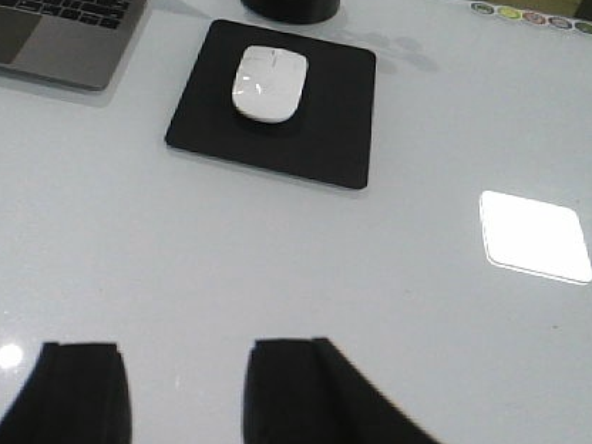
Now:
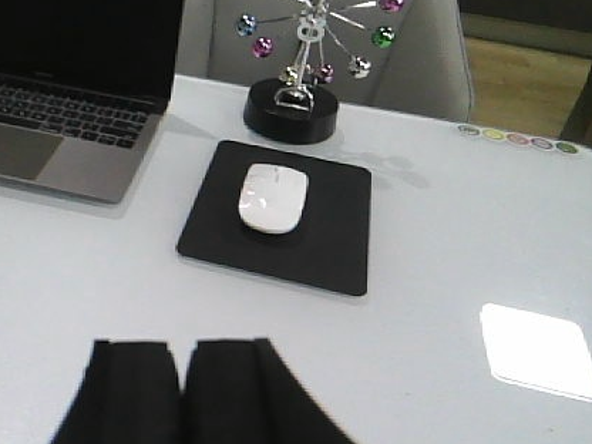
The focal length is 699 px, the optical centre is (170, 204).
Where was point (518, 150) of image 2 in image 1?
[535, 29]
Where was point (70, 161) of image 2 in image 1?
[49, 43]
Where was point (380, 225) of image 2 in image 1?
[384, 113]
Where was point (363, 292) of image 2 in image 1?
[364, 185]
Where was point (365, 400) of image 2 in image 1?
[360, 298]
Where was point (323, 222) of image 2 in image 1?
[323, 110]
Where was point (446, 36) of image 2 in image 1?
out of view
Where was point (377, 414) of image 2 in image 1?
[373, 313]
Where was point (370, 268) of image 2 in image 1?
[372, 158]
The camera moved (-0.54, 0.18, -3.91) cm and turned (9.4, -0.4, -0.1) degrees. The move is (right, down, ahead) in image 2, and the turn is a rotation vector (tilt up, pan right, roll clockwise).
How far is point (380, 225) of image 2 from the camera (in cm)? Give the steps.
Same point in image 1: (384, 113)
Lens distortion: small
With the camera's turn undone = (384, 113) rotated by (-9.4, 0.4, 0.1) degrees = (388, 229)
Shift in x = 388 - 380 = 8 px, too small to triangulate
Estimated depth ≈ 66.3 cm
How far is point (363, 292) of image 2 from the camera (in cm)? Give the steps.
Same point in image 1: (364, 185)
Lens distortion: small
With the camera's turn undone = (364, 185) rotated by (-9.4, 0.4, 0.1) degrees = (371, 301)
Shift in y = 301 - 292 = 9 px, too small to triangulate
Estimated depth ≈ 57.9 cm
